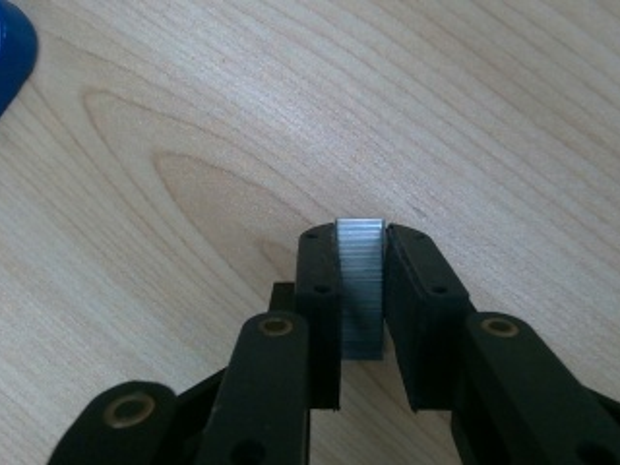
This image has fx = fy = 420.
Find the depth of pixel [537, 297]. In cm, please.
10.8

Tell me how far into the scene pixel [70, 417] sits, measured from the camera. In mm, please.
118

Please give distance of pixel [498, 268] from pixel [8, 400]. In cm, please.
13.9

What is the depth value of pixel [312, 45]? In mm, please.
117

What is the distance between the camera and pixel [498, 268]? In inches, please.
4.3

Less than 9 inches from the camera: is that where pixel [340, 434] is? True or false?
True.

